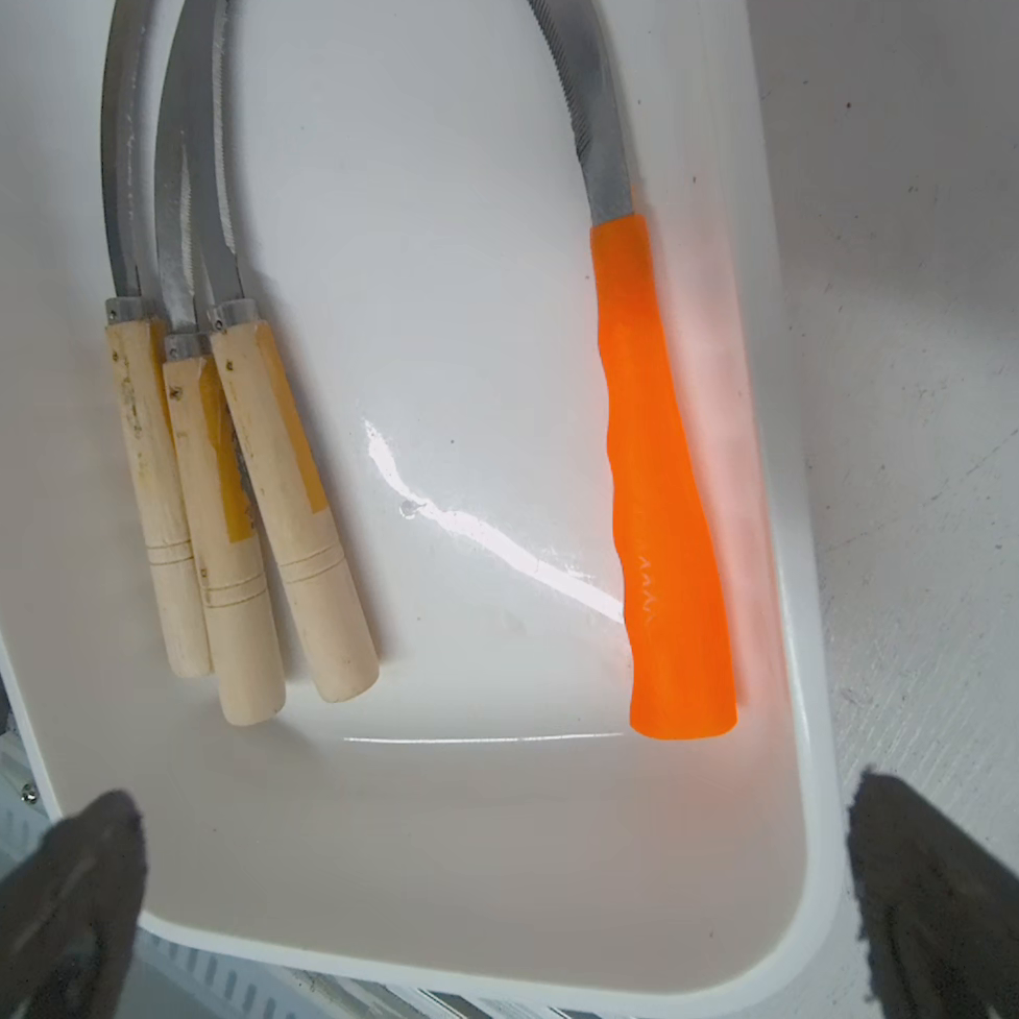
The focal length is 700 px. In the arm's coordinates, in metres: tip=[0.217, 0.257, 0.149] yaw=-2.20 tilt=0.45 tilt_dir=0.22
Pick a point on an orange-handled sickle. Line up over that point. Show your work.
Orange-handled sickle: pixel (675, 613)
Going straight down, the gripper lands at: (589, 520)
Error right in the picture ≈ 0.027 m
Error up in the picture ≈ -0.018 m
Picture right, in the arm's axes = (cos(yaw), sin(yaw)) = (cos(-2.20), sin(-2.20)) = (-0.589, -0.808)
Picture up, in the arm's axes = (-sin(yaw), cos(yaw)) = (0.808, -0.589)
Move = error right × picture right + error up × picture up = 0.027 × (-0.589, -0.808) + (-0.018) × (0.808, -0.589) = (-0.030, -0.011) m
Target = tip + move = (0.217, 0.257) + (-0.030, -0.011) = (0.187, 0.246) m
Length of the move = √((-0.030)² + (-0.011)²) = 0.032 m
Lined up before moving (within 0.02 m)? 0.032 ≥ 0.02, so no
